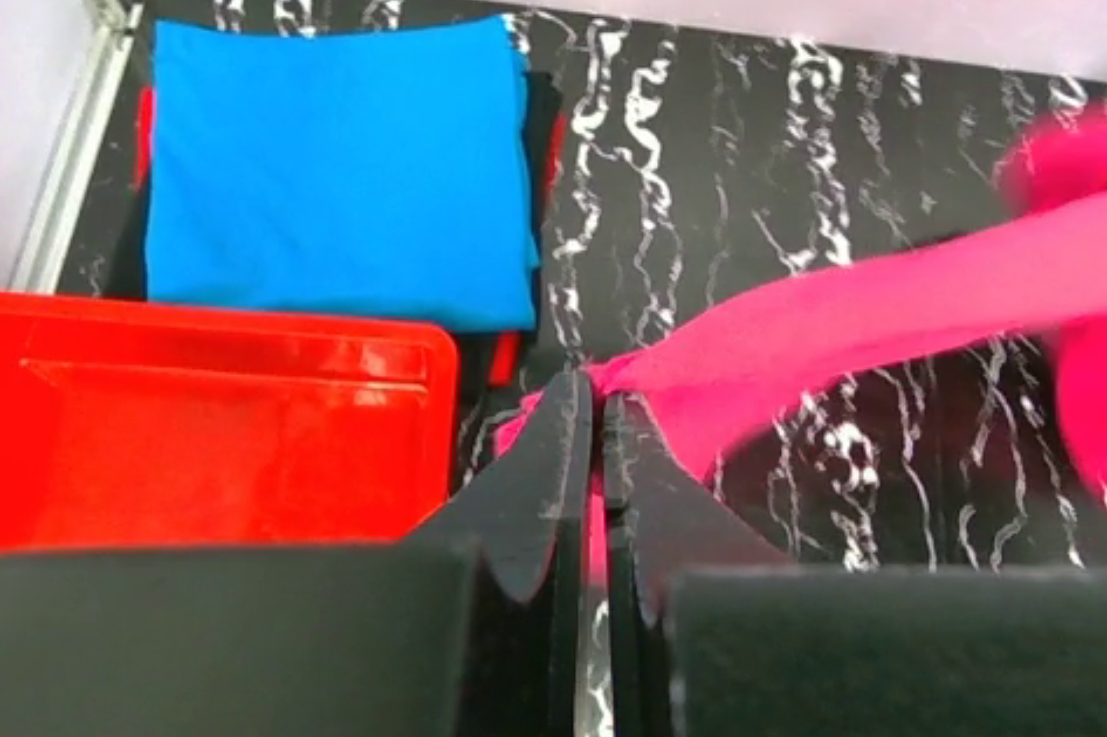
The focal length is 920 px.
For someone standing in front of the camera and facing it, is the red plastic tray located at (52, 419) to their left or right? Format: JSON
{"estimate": "right"}
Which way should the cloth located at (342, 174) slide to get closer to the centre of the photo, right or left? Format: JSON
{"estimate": "right"}
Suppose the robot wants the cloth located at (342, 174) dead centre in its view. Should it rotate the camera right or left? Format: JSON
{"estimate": "left"}
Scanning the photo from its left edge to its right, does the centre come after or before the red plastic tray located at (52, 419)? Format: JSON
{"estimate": "after"}
